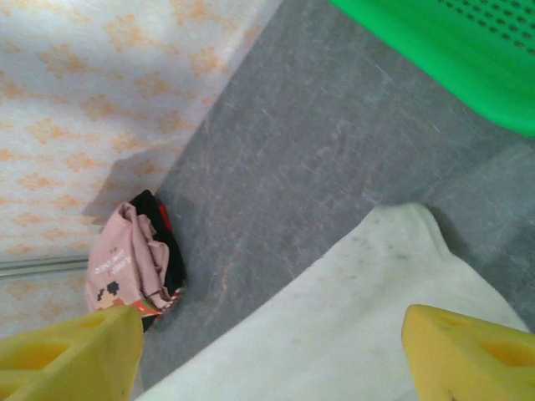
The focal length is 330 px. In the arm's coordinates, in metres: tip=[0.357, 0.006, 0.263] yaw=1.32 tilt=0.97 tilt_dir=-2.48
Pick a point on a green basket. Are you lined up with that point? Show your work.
Green basket: pixel (474, 45)
Spot straight below the gripper: (507, 258)
Gap right in the image: about -0.011 m
Gap up in the image: about 0.172 m
Image right, in the arm's axes = (cos(yaw), sin(yaw)) = (cos(1.32), sin(1.32)) = (0.248, 0.969)
Image up, in the arm's axes = (-sin(yaw), cos(yaw)) = (-0.969, 0.248)
Move = gap right * image right + gap up * image up = -0.011 * (0.248, 0.969) + 0.172 * (-0.969, 0.248) = (-0.169, 0.032) m
New position = tip + move = (0.357, 0.006) + (-0.169, 0.032) = (0.188, 0.038) m
Distance to move = sqrt((-0.169)^2 + 0.032^2) = 0.172 m
Lined up (within 0.02 m)? 0.172 >= 0.02, so no
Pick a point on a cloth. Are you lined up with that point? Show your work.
Cloth: pixel (338, 334)
Spot straight below the gripper: (507, 258)
Gap right in the image: about -0.115 m
Gap up in the image: about -0.072 m
Image right, in the arm's axes = (cos(yaw), sin(yaw)) = (cos(1.32), sin(1.32)) = (0.248, 0.969)
Image up, in the arm's axes = (-sin(yaw), cos(yaw)) = (-0.969, 0.248)
Move = gap right * image right + gap up * image up = -0.115 * (0.248, 0.969) + (-0.072) * (-0.969, 0.248) = (0.041, -0.129) m
New position = tip + move = (0.357, 0.006) + (0.041, -0.129) = (0.398, -0.123) m
Distance to move = sqrt(0.041^2 + (-0.129)^2) = 0.135 m
Lined up (within 0.02 m)? 0.135 >= 0.02, so no
